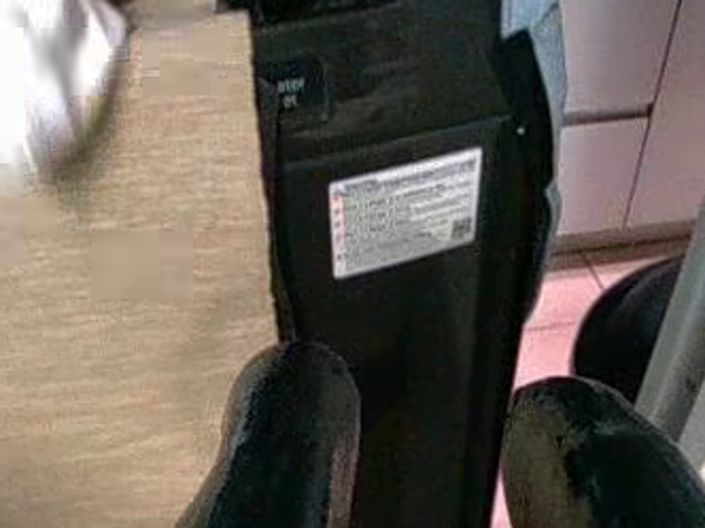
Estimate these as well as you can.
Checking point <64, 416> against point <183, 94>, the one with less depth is point <183, 94>.
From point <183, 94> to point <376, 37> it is 74 mm.
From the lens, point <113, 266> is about 326 mm away.
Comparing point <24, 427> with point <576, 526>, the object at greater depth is point <24, 427>.
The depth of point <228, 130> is 309 mm.
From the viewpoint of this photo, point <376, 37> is 318 mm away.
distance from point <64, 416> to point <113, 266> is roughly 80 mm
